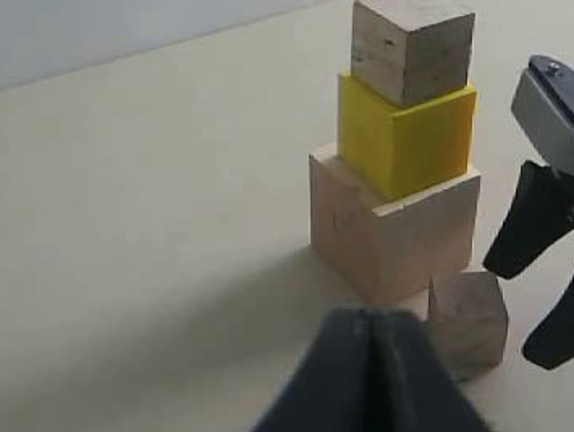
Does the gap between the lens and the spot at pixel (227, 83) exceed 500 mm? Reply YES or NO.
YES
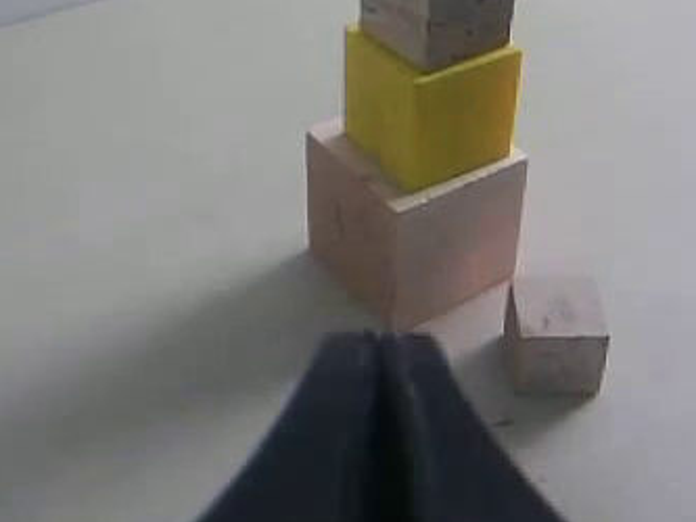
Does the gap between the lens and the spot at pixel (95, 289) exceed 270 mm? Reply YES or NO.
YES
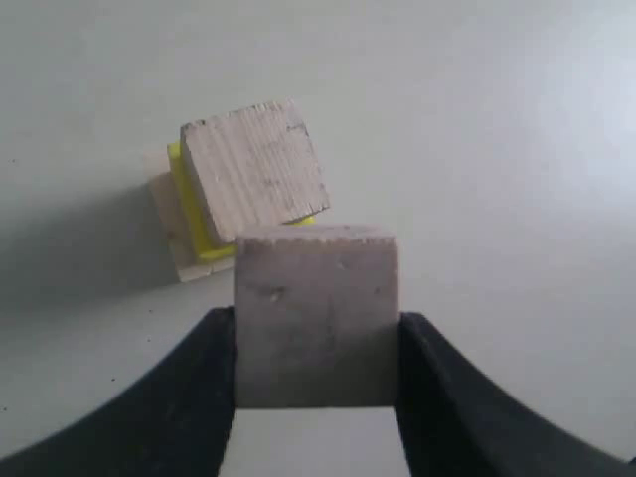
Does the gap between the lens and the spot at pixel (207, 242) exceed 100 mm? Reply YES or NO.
YES
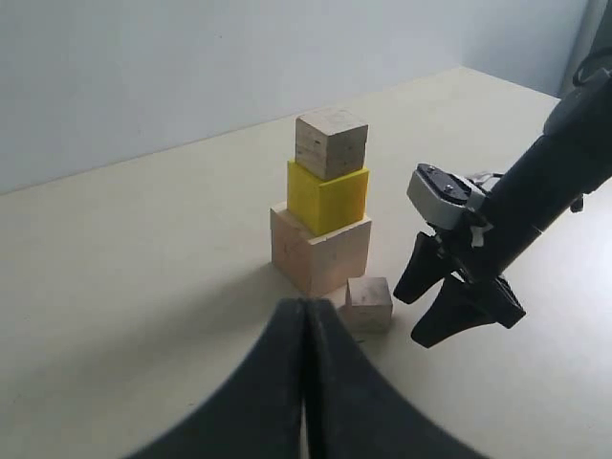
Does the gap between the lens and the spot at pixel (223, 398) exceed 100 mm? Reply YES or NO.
NO
